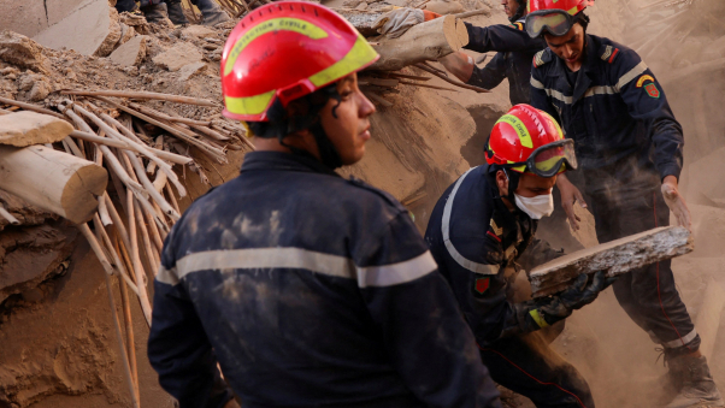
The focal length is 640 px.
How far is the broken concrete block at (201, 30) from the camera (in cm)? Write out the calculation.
Edge pixels: (181, 32), (216, 31)
True size ≈ 26.4 cm
Size in pixels = sqrt((216 - 181)^2 + (32 - 31)^2) = 35 px
Distance = focal length * true size / size in pixels = 640 * 26.4 / 35 = 482.7 cm
